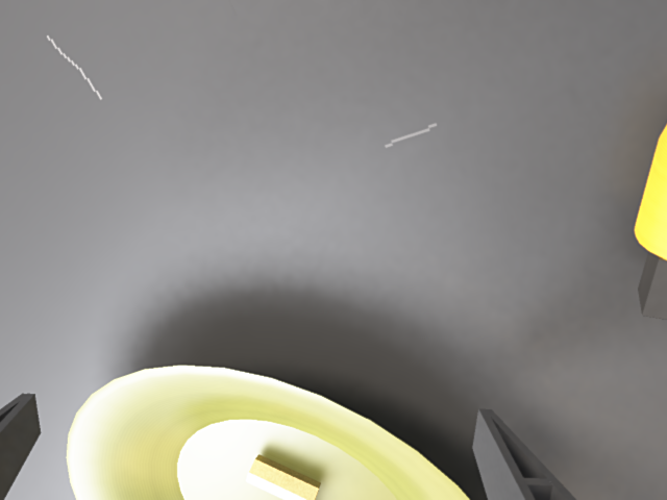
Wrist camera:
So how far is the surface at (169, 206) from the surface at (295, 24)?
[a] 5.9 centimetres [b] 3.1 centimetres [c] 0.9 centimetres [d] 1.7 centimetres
a
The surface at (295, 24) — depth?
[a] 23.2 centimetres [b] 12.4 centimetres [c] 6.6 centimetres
b
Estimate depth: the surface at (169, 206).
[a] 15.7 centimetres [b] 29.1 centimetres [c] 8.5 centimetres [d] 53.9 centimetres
a
